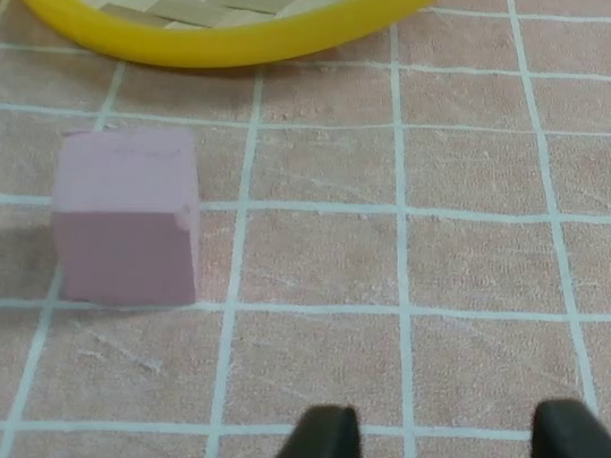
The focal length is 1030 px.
When the spot at pixel <438, 366> and the spot at pixel <523, 212> are compared by distance to the camera, the closer is the spot at pixel <438, 366>.
Checking the spot at pixel <214, 96> against the spot at pixel <396, 249>, the one with less depth is the spot at pixel <396, 249>.
The spot at pixel <587, 333> appears at a camera distance of 0.27 m.
The actual distance between the spot at pixel <8, 93> and the spot at pixel <438, 366> is close to 0.18 m.
The spot at pixel <8, 93> is at a depth of 0.35 m.
Measured point to point, the spot at pixel <546, 18> and the spot at pixel <587, 333> are 0.16 m apart.
